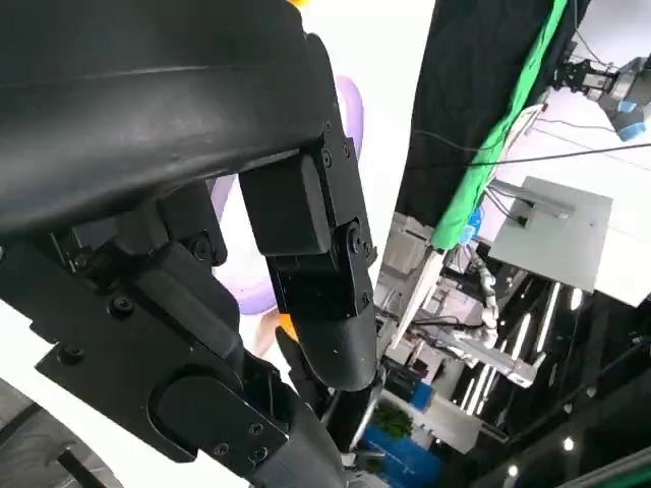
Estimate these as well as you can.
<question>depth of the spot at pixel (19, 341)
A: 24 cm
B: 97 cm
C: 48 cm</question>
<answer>A</answer>
